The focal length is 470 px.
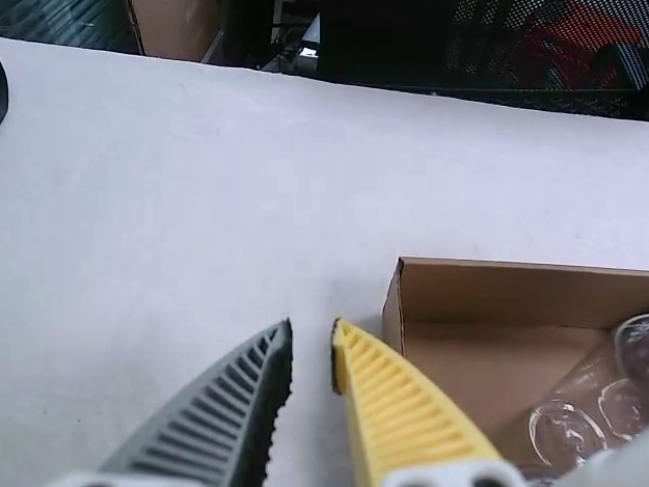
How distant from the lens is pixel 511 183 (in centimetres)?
30.8

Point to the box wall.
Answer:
[395,306]

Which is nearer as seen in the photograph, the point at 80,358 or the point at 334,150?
the point at 80,358

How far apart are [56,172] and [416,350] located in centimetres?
22.2

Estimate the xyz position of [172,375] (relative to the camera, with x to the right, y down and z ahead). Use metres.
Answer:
(-0.070, 0.061, 0.218)

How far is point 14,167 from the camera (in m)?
0.27

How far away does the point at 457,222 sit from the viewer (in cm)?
28.8

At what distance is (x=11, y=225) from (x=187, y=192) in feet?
0.30

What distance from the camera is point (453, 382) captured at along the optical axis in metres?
0.23

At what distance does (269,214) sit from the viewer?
0.27 meters

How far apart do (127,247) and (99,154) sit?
68 millimetres

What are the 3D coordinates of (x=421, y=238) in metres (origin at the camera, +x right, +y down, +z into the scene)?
(0.057, -0.003, 0.280)

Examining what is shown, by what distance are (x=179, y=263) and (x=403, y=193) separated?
0.460 ft

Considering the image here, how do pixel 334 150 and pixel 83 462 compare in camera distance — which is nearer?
pixel 83 462

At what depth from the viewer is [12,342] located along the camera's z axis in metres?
0.22

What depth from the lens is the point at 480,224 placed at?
28.9 cm

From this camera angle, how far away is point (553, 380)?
238mm
